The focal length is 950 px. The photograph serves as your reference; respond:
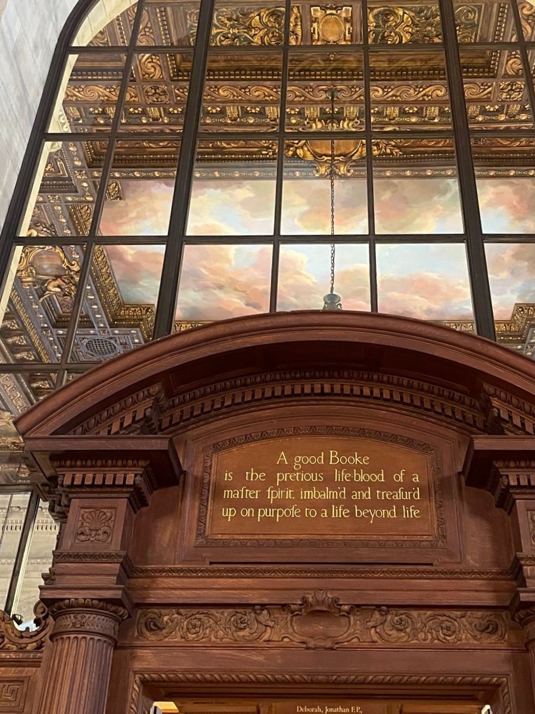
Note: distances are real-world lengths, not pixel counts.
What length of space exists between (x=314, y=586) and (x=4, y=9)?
4.96 metres

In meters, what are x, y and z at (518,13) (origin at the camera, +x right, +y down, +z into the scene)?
(2.31, -3.16, 8.44)

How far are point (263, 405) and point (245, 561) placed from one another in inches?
35.7

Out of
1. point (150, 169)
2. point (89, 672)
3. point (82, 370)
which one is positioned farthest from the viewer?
point (150, 169)

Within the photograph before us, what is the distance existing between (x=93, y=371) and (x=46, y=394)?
0.87 metres

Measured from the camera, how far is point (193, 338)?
17.4 ft

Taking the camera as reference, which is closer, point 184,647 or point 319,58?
point 184,647

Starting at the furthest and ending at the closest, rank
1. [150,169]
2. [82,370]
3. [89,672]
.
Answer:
[150,169], [82,370], [89,672]

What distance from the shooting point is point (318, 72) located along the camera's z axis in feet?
26.8

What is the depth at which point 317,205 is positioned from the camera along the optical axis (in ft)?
23.7

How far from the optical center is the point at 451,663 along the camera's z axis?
4.77m

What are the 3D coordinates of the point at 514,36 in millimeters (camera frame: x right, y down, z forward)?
(2209, -2865, 8226)

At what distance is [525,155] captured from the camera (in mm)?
7386

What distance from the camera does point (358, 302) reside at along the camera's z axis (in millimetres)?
6662

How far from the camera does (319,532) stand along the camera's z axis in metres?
5.10

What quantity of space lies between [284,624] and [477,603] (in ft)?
3.22

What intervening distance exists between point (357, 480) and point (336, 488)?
0.13 meters

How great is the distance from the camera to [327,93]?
800cm

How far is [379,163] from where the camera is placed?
7423mm

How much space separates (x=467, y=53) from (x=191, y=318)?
3.61 metres

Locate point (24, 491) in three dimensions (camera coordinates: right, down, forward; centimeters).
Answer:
(-148, 81, 597)

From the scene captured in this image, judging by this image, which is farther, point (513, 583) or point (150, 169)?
point (150, 169)

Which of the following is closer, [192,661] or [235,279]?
[192,661]
